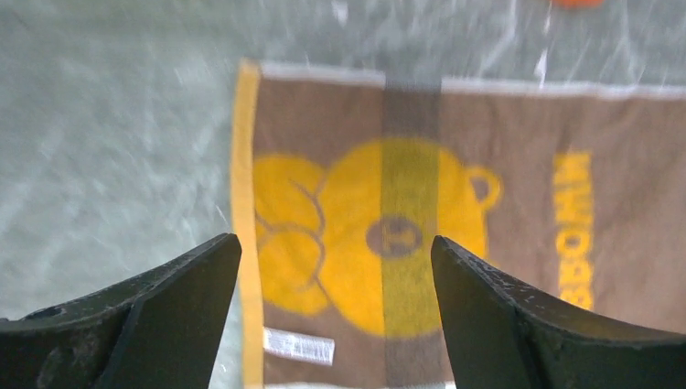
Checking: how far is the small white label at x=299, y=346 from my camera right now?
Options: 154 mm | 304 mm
304 mm
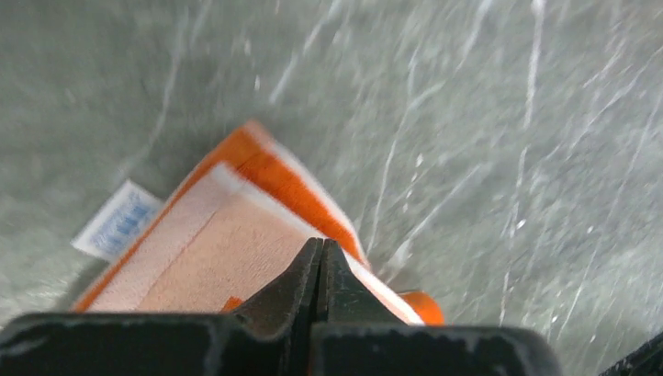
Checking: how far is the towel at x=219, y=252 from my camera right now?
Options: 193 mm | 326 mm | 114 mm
193 mm
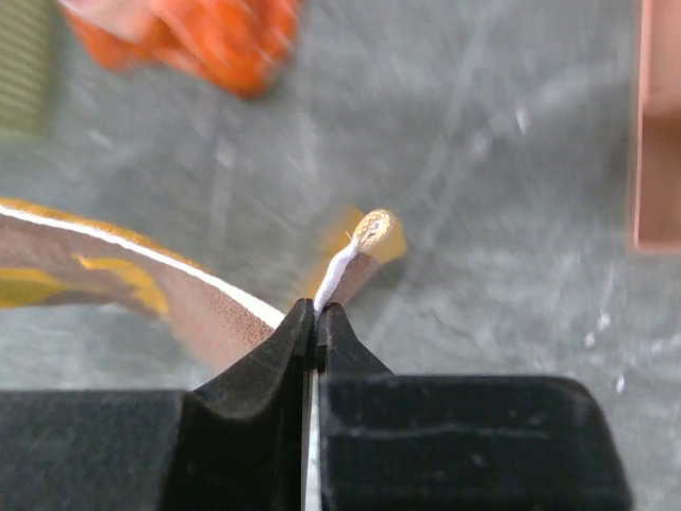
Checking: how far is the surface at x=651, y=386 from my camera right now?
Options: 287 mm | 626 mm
287 mm
